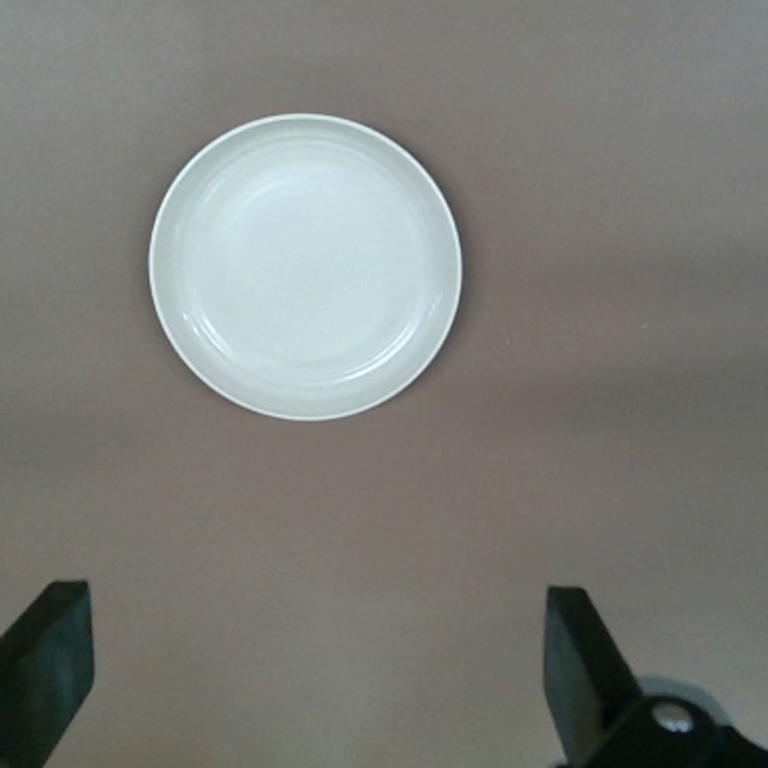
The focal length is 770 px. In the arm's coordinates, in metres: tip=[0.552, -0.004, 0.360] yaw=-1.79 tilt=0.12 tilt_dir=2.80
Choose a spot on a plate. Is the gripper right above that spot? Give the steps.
Plate: at (306, 240)
Going straight down, the gripper lands at: (362, 285)
Offset right in the picture ≈ -0.035 m
Offset up in the picture ≈ 0.030 m
Picture right, in the arm's axes = (cos(yaw), sin(yaw)) = (cos(-1.79), sin(-1.79)) = (-0.217, -0.976)
Picture up, in the arm's axes = (-sin(yaw), cos(yaw)) = (0.976, -0.217)
Move = offset right × picture right + offset up × picture up = -0.035 × (-0.217, -0.976) + 0.030 × (0.976, -0.217) = (0.037, 0.028) m
Target = tip + move = (0.552, -0.004) + (0.037, 0.028) = (0.589, 0.024) m
Distance to move = √(0.037² + 0.028²) = 0.046 m
Lined up (within 0.02 m)? 0.046 ≥ 0.02, so no
